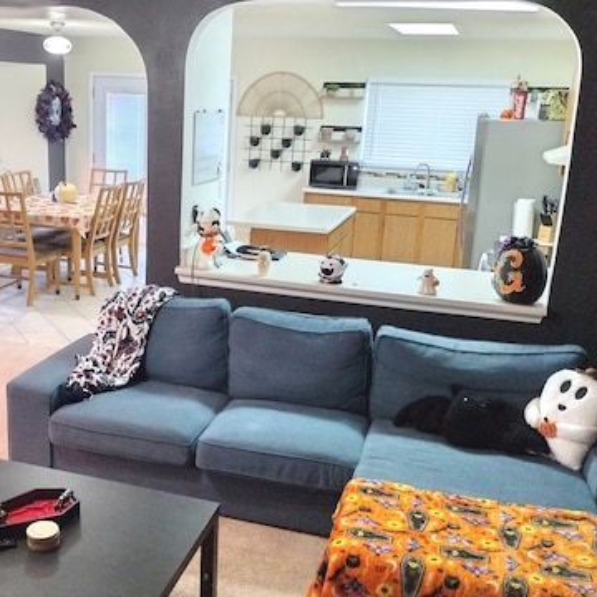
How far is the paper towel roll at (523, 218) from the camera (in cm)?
486.3
